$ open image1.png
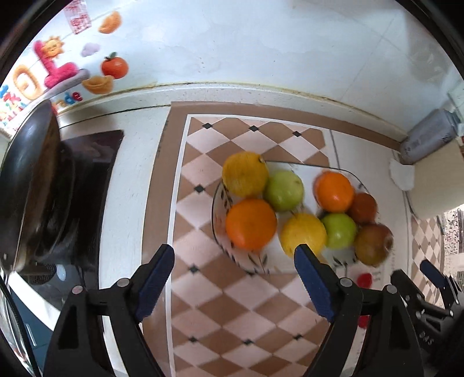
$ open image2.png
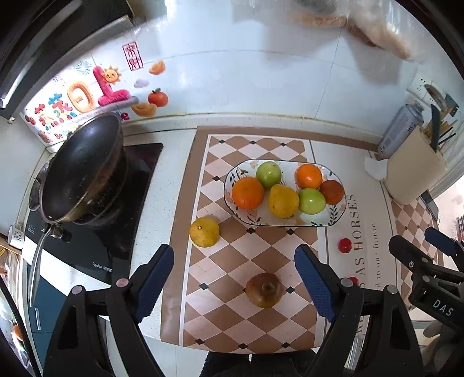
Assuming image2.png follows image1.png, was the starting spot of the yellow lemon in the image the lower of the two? No
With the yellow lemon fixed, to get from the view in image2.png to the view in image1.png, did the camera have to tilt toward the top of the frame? No
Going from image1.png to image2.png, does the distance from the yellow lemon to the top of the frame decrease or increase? Increase
